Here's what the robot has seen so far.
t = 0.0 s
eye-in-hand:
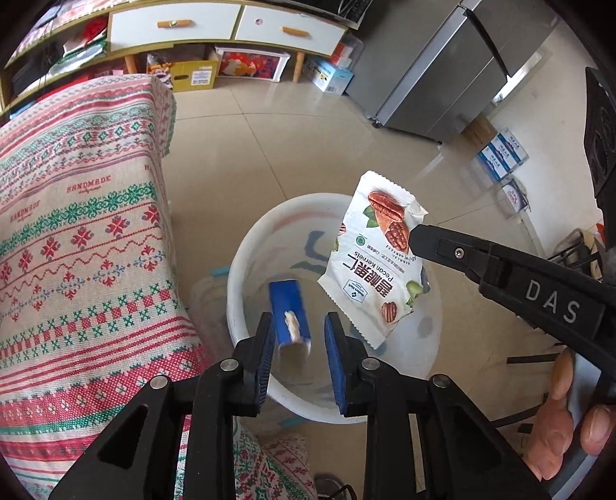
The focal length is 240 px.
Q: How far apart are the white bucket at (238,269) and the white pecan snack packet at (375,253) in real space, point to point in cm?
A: About 9.3 centimetres apart.
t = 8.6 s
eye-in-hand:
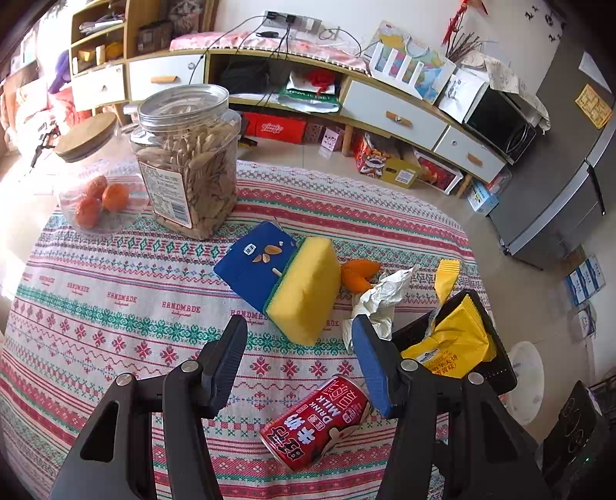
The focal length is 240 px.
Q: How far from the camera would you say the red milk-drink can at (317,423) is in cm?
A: It's about 14.7 centimetres away.
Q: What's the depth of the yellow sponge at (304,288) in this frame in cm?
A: 19.7 centimetres from the camera.
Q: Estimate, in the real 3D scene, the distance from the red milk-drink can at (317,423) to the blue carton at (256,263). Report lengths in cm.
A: It comes to 15.7 centimetres.
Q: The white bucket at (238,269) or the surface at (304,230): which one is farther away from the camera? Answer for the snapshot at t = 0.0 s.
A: Farther: the surface at (304,230)
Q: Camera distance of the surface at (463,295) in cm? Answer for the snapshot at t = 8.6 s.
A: That's 17.5 centimetres.
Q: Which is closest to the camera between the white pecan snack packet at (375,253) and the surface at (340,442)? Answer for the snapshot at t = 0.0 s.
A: The white pecan snack packet at (375,253) is nearer the lens.
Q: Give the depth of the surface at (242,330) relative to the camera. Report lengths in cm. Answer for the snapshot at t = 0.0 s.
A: The surface at (242,330) sits about 14.4 centimetres away.
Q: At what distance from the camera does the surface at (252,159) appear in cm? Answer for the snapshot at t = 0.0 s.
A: Approximately 61.9 centimetres.
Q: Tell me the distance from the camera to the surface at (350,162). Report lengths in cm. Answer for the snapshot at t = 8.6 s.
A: It's about 104.0 centimetres away.
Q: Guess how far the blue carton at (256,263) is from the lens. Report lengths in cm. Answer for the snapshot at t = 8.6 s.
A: Approximately 23.4 centimetres.
